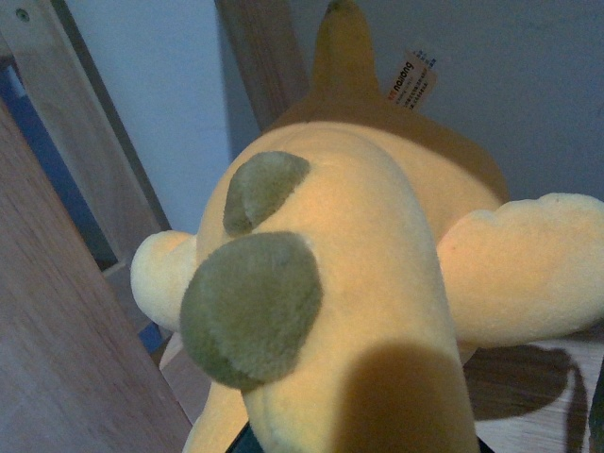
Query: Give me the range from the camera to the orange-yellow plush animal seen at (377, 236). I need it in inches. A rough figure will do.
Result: 3 in.
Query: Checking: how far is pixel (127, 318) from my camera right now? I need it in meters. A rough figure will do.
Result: 0.18 m.
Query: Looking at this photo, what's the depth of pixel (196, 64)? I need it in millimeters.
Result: 395 mm.
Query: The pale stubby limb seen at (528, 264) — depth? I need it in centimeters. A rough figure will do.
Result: 10 cm.
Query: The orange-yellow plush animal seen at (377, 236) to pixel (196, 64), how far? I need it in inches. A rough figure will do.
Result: 15 in.
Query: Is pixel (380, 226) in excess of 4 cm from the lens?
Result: Yes.
